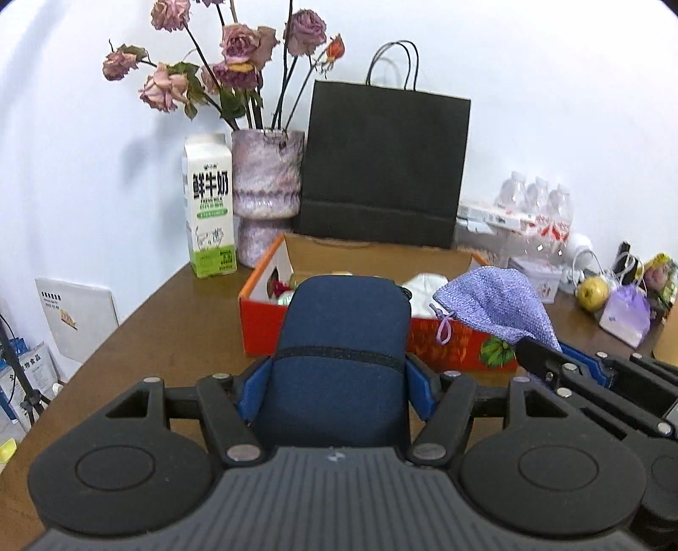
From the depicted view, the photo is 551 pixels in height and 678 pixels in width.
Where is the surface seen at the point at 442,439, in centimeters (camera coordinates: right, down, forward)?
(2.4, 3.6, 6.4)

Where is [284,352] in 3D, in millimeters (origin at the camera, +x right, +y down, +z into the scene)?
(-24, 32, 140)

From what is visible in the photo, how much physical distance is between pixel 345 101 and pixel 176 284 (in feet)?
1.32

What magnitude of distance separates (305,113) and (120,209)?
19.98 inches

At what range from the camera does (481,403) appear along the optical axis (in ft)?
0.30

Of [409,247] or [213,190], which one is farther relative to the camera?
[409,247]

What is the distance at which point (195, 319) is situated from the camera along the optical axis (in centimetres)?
39.3

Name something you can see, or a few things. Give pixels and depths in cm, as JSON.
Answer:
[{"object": "navy blue zip pouch", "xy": [343, 339], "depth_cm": 14.4}, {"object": "milk carton", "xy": [210, 208], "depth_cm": 46.9}, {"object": "white cloth", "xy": [424, 288], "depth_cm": 39.3}, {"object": "brown table", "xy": [170, 335], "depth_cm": 35.3}, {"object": "black paper bag", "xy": [382, 165], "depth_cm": 47.4}, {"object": "red cardboard box", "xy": [449, 343], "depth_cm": 31.7}]

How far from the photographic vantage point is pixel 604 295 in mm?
452

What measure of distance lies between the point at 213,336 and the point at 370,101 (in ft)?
1.35

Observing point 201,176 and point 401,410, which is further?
point 201,176

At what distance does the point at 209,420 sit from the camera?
0.07 m

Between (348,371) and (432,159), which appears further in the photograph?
(432,159)

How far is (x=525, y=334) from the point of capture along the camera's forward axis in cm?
16.8

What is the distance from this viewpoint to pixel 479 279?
0.20 meters

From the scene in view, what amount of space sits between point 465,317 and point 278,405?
136mm

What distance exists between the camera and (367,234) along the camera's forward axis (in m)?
0.52

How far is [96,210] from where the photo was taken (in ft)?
2.09
